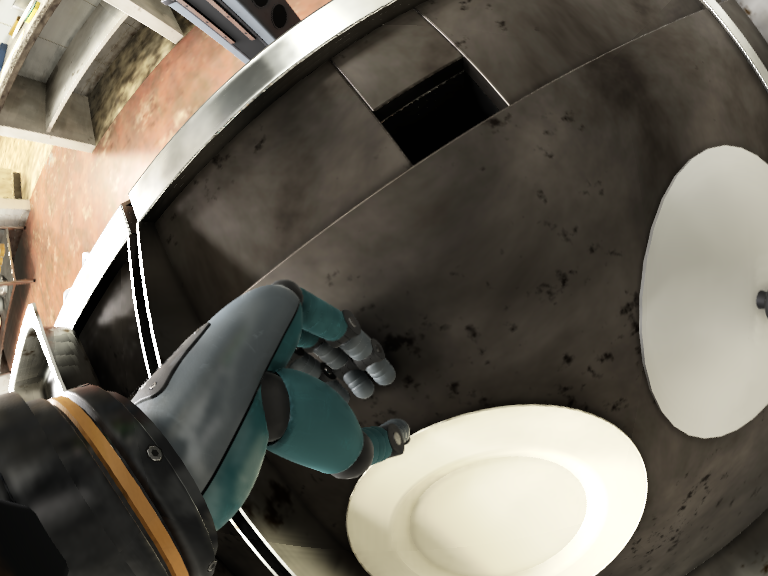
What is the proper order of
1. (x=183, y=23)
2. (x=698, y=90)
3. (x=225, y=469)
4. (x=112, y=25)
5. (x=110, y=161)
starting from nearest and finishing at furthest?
(x=225, y=469)
(x=698, y=90)
(x=112, y=25)
(x=183, y=23)
(x=110, y=161)

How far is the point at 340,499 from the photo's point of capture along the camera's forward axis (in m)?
0.23

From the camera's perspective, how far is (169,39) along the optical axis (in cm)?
122.3

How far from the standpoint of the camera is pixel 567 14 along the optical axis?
6.81 inches

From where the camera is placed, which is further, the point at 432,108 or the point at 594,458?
the point at 432,108

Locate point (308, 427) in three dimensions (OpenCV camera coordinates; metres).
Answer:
(-0.023, 0.042, 0.093)

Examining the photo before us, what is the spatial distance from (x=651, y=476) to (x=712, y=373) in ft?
0.31

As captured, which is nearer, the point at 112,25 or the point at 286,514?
the point at 286,514

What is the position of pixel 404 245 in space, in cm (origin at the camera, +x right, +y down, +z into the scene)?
(1.2, -2.5, 20.0)

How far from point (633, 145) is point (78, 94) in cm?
296.8

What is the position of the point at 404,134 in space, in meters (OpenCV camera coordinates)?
(0.018, -0.137, 0.278)

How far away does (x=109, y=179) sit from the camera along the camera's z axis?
1.45 meters

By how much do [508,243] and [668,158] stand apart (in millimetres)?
137

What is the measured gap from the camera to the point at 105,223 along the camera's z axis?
4.847 ft

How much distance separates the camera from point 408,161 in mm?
212

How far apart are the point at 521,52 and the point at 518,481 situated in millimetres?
304

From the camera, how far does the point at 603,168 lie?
6.65 inches

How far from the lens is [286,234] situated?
234 millimetres

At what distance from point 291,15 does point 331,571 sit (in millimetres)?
837

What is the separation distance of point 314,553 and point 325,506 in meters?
0.04

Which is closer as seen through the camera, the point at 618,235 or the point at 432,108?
the point at 618,235

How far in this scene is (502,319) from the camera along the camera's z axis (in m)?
0.19

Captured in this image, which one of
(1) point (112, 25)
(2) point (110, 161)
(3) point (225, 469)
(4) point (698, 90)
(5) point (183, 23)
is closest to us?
(3) point (225, 469)
